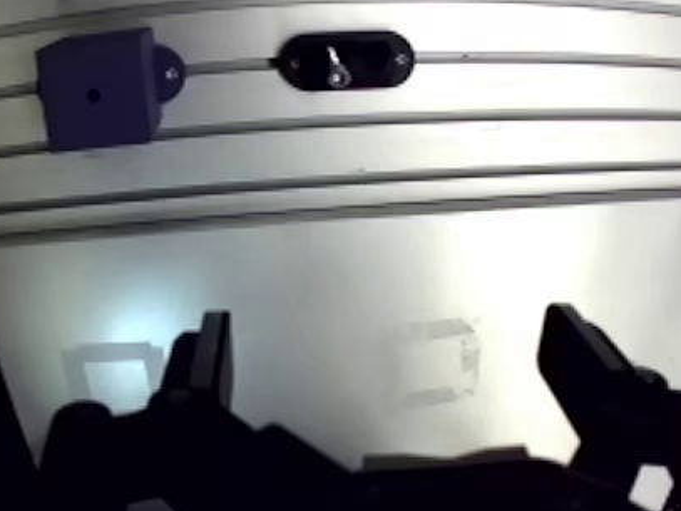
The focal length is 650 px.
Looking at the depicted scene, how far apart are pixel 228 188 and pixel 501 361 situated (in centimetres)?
31.5

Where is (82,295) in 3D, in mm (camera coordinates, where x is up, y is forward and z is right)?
(-36, 528, -224)

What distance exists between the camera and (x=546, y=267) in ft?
1.909

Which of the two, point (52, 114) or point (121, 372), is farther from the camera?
point (121, 372)

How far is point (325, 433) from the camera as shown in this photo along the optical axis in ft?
2.063

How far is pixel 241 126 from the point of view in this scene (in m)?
0.503

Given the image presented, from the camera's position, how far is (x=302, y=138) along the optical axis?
0.509 meters

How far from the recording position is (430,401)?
2.068 ft

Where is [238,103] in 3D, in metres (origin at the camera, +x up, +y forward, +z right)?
(0.119, 0.489, -0.079)

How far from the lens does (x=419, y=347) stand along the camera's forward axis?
1.969ft

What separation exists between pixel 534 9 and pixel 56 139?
38.8 centimetres

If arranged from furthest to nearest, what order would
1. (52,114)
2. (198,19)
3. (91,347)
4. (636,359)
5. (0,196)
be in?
(636,359) > (91,347) > (0,196) > (198,19) > (52,114)

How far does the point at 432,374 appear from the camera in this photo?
2.023 ft

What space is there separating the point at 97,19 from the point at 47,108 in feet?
0.315

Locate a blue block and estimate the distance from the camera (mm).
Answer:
(97, 86), 400 mm

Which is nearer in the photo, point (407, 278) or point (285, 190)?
point (285, 190)

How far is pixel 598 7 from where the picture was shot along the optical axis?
1.631ft

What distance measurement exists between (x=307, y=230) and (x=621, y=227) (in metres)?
0.302

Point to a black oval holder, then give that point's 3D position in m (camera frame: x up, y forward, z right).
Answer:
[345, 59], at (0.147, 0.468, 0.005)
